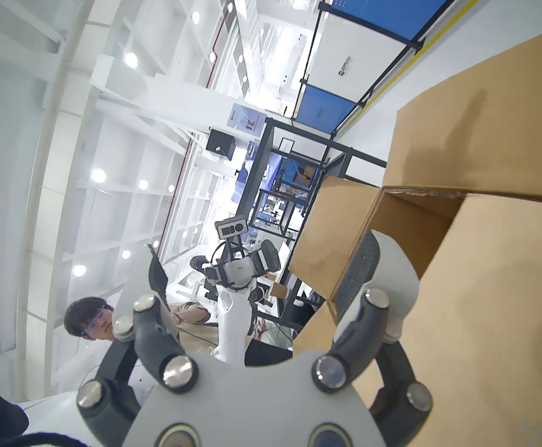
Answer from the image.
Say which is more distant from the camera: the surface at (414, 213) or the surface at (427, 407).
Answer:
surface at (414, 213)
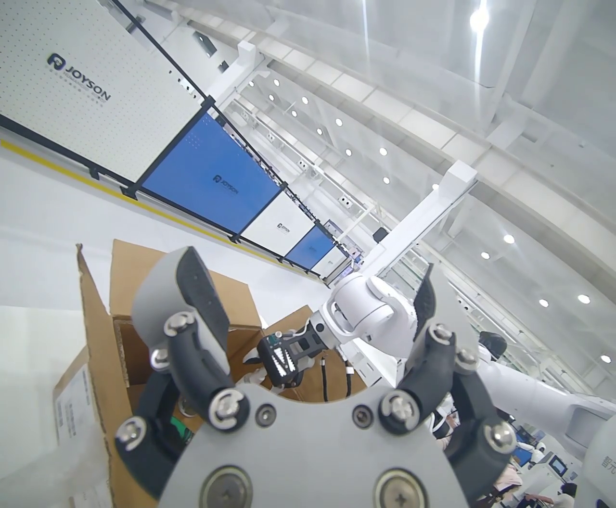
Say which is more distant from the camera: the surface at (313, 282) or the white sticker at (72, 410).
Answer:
surface at (313, 282)
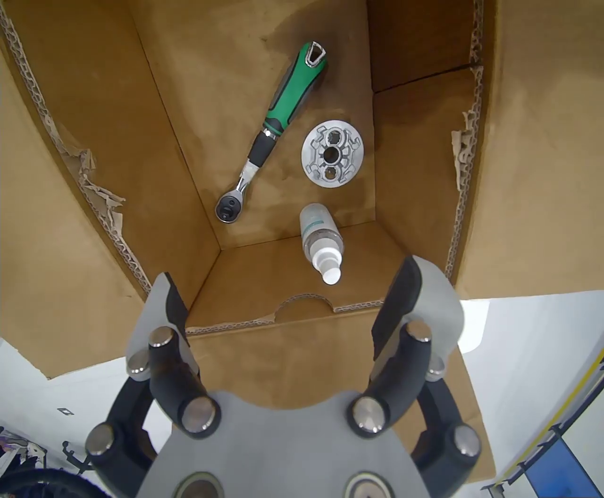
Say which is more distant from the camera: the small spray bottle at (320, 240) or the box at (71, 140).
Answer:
small spray bottle
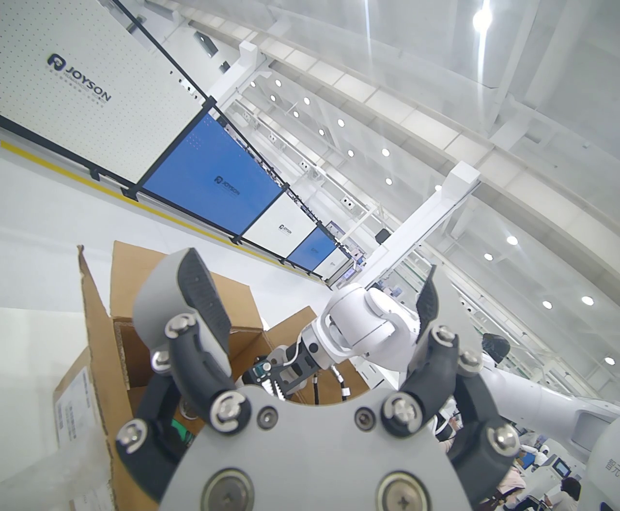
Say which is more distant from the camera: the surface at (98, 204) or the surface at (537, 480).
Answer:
surface at (537, 480)
